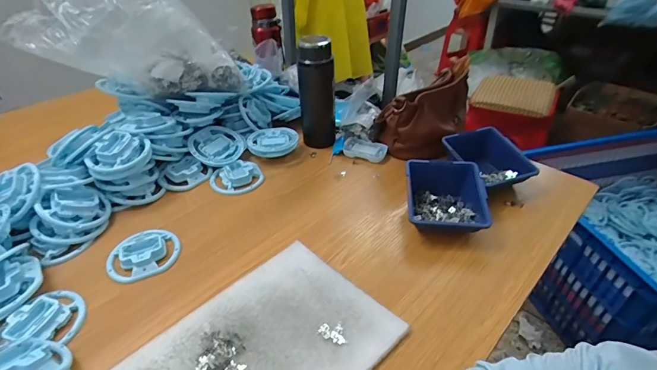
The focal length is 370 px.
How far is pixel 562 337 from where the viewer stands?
113.9 cm

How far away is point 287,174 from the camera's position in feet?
2.344

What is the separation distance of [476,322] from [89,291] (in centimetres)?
53.4

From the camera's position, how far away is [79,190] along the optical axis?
23.51 inches

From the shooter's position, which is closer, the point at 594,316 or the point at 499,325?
the point at 499,325

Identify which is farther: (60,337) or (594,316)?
(594,316)

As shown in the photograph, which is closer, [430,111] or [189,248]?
[189,248]

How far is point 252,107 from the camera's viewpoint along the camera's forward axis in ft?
2.614

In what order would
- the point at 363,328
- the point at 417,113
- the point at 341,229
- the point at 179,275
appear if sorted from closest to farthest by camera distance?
the point at 363,328
the point at 179,275
the point at 341,229
the point at 417,113

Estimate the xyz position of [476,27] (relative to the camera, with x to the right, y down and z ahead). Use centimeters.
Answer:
(79.9, -85.0, 197.5)

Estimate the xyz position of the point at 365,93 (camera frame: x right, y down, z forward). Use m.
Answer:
(0.077, -0.193, 0.774)

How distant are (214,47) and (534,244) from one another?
0.685m

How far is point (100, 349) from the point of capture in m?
0.453

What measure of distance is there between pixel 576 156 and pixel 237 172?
1236 millimetres

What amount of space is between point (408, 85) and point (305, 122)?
1.610 meters

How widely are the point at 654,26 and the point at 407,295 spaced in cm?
168.2

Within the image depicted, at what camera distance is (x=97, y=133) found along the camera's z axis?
639 mm

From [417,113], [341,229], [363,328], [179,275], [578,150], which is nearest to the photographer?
[363,328]

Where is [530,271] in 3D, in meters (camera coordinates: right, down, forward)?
(0.290, 0.124, 0.526)

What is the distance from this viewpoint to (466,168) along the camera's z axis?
620 mm

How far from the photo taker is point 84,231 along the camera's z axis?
58.9cm

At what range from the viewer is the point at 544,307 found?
46.80 inches

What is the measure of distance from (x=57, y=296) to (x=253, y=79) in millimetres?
530
